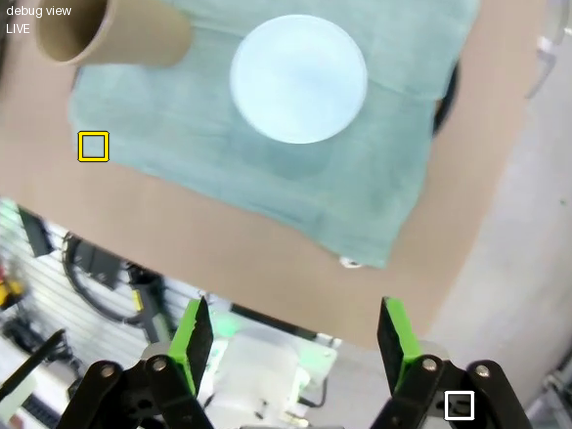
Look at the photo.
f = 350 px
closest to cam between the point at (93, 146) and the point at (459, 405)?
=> point at (459, 405)
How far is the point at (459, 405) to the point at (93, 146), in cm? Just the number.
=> 44.6
